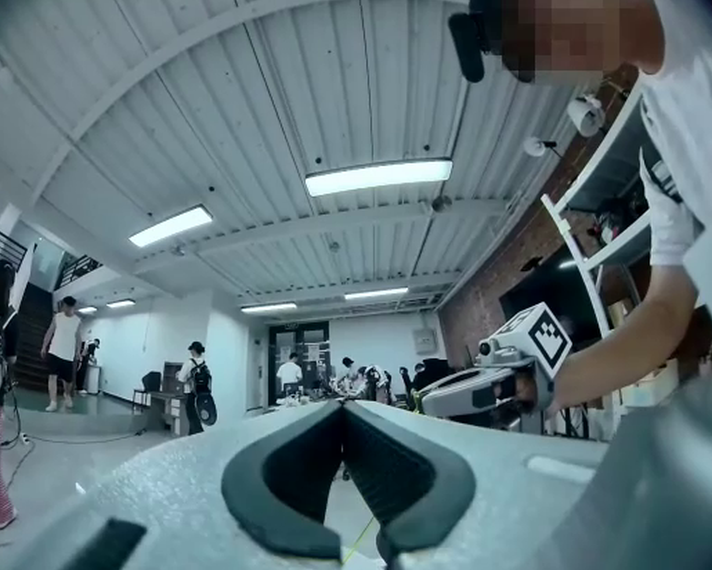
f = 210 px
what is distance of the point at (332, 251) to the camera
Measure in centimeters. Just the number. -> 324.1
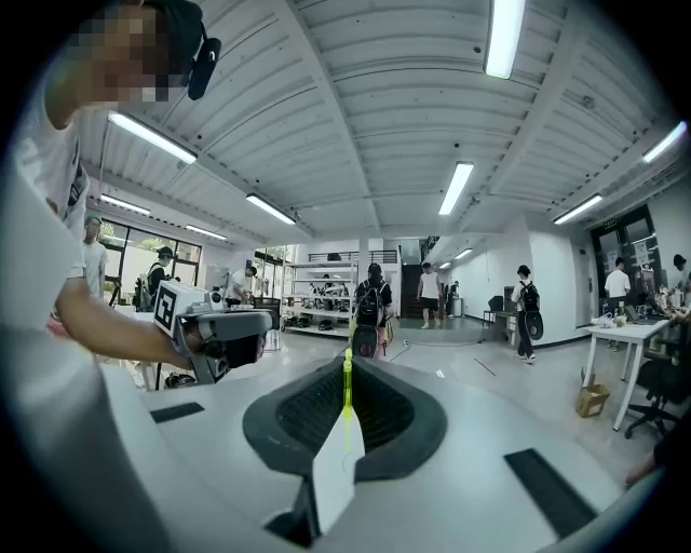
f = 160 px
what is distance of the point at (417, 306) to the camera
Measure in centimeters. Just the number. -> 583.7
